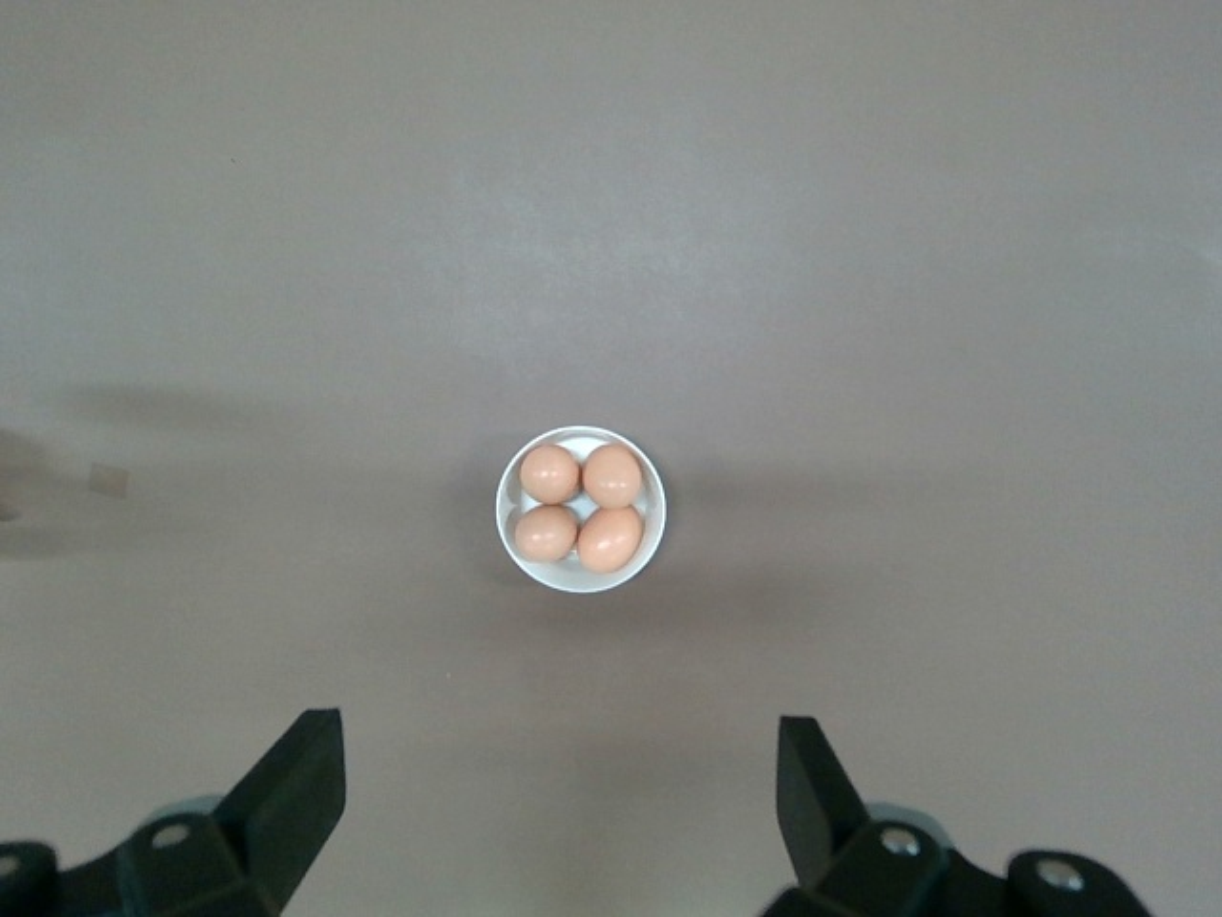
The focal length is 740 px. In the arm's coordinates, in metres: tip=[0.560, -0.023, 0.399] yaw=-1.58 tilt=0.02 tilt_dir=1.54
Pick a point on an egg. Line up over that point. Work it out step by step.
Egg: at (613, 469)
Where the gripper would land: (606, 489)
Gap right in the image ≈ 0.006 m
Gap up in the image ≈ 0.014 m
Image right, in the arm's axes = (cos(yaw), sin(yaw)) = (cos(-1.58), sin(-1.58)) = (-0.009, -1.000)
Image up, in the arm's axes = (-sin(yaw), cos(yaw)) = (1.000, -0.009)
Move = gap right × image right + gap up × image up = 0.006 × (-0.009, -1.000) + 0.014 × (1.000, -0.009) = (0.014, -0.006) m
Goal = tip + move = (0.560, -0.023) + (0.014, -0.006) = (0.574, -0.029) m
Length of the move = √(0.014² + (-0.006)²) = 0.015 m
Lined up already (within 0.02 m)? 0.015 < 0.02, so yes
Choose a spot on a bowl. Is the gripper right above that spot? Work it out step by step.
Bowl: at (566, 574)
Where the gripper would land: (606, 489)
Gap right in the image ≈ -0.030 m
Gap up in the image ≈ -0.063 m
Image right, in the arm's axes = (cos(yaw), sin(yaw)) = (cos(-1.58), sin(-1.58)) = (-0.009, -1.000)
Image up, in the arm's axes = (-sin(yaw), cos(yaw)) = (1.000, -0.009)
Move = gap right × image right + gap up × image up = -0.030 × (-0.009, -1.000) + (-0.063) × (1.000, -0.009) = (-0.063, 0.031) m
Goal = tip + move = (0.560, -0.023) + (-0.063, 0.031) = (0.497, 0.008) m
Length of the move = √((-0.063)² + 0.031²) = 0.070 m
Lined up (within 0.02 m)? 0.070 ≥ 0.02, so no
